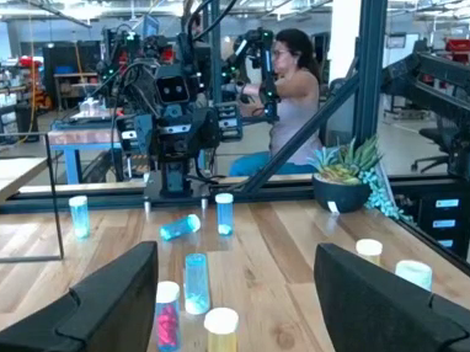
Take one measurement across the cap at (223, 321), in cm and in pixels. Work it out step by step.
Real size ≈ 2.7 cm
Opposite edges: (204, 321), (238, 321)
Size in pixels = 238 − 204 = 34 px
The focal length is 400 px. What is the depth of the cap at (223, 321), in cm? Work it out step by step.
Distance = focal length × real size / size in pixels = 400 × 2.7 / 34 = 31.8 cm
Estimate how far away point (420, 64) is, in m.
0.867
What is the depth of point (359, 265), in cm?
9.0
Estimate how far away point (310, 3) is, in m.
4.003
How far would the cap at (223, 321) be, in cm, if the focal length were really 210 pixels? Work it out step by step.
Distance = focal length × real size / size in pixels = 210 × 2.7 / 34 = 16.7 cm
